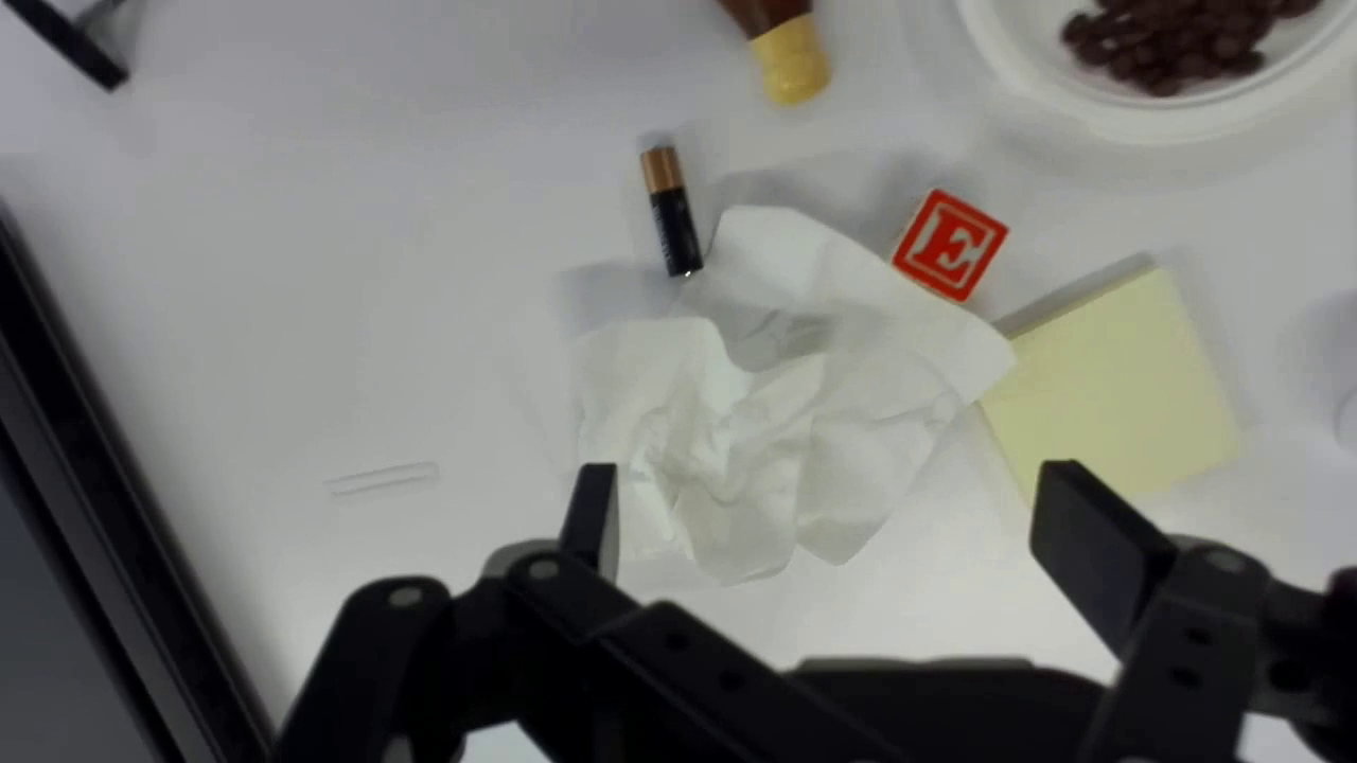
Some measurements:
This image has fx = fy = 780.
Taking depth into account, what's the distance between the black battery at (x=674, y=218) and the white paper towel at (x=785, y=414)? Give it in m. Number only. 0.088
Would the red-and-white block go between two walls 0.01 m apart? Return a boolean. False
